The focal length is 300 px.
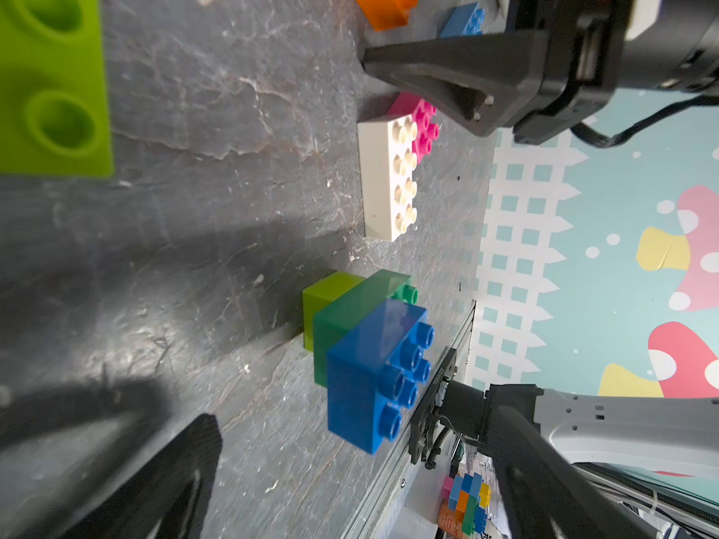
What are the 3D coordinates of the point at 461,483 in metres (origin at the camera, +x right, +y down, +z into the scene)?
(0.232, 0.457, 0.705)

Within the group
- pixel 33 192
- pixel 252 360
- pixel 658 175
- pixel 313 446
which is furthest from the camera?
pixel 658 175

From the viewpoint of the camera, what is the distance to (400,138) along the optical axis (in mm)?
160

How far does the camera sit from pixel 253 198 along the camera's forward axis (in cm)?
11.0

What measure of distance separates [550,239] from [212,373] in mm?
664

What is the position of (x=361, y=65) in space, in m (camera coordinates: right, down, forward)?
(0.001, -0.100, 0.156)

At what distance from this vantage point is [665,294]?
538mm

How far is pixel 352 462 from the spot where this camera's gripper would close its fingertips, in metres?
0.173

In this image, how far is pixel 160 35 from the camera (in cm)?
7.5

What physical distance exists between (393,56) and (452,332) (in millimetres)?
445

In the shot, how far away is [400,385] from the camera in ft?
0.347

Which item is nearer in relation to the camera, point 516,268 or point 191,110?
point 191,110

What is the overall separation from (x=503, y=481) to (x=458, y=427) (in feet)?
1.306

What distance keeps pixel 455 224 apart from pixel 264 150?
33.7cm

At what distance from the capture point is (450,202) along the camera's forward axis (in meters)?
0.362

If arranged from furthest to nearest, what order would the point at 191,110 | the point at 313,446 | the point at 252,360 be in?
the point at 313,446, the point at 252,360, the point at 191,110

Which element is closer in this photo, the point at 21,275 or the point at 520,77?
the point at 21,275

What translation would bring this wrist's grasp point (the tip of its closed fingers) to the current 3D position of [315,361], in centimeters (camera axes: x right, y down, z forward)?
(-1.7, -0.9, 4.1)

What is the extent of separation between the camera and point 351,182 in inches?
6.61

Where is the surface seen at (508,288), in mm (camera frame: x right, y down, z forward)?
(322, 38, 664)

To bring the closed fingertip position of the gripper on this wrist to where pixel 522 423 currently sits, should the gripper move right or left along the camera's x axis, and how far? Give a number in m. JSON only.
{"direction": "right", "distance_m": 0.048}

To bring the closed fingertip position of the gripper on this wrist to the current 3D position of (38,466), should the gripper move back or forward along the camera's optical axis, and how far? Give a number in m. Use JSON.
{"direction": "back", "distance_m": 0.026}

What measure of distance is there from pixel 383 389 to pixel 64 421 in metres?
0.087

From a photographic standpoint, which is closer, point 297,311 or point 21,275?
point 21,275

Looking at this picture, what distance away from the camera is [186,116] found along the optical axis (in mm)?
84

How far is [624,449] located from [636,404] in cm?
4.5

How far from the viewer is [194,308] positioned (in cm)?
9.7
